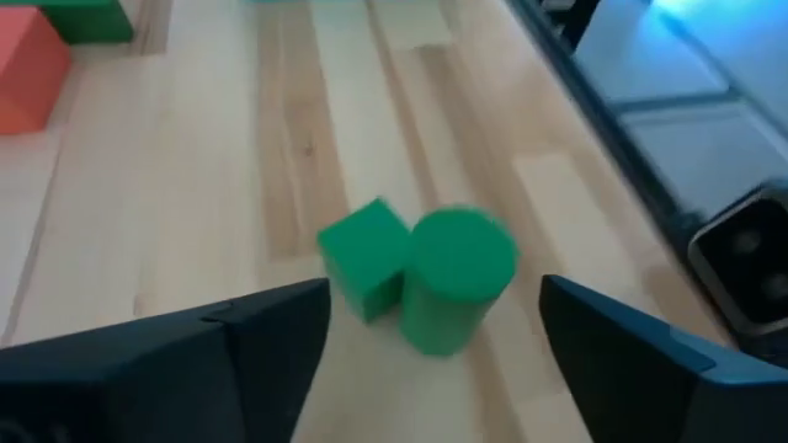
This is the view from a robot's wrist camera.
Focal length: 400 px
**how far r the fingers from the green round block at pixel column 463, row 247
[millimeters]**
I'd put it at 15 mm.

